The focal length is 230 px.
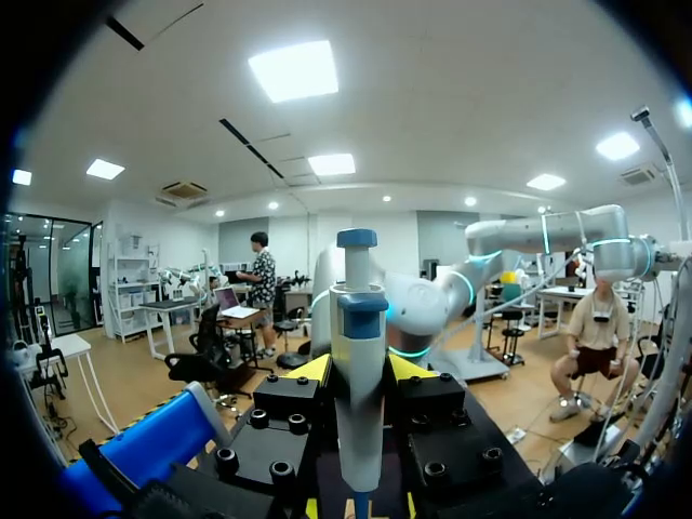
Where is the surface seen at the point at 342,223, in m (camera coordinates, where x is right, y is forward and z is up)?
(-0.345, 5.253, 1.097)

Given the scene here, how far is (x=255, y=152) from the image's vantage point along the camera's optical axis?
2.385 m

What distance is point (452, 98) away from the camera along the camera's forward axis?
1.506m

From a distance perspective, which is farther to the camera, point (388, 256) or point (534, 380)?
point (388, 256)

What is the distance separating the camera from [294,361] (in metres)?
1.802

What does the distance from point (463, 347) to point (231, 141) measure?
13.208 ft

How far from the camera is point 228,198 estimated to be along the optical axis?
3.735 meters

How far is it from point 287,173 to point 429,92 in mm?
2428

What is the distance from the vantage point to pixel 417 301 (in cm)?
31.9

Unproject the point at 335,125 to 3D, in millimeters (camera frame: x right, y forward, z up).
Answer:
(-224, 2058, 1517)

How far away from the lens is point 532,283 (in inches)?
141.16

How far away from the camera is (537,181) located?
2850 millimetres

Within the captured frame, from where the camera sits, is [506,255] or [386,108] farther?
[506,255]

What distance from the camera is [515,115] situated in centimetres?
147.5

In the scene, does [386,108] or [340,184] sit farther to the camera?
[340,184]

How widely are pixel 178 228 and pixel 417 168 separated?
5176 millimetres

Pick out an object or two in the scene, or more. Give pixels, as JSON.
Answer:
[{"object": "pipette", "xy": [357, 401]}]

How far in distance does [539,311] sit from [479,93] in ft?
13.509
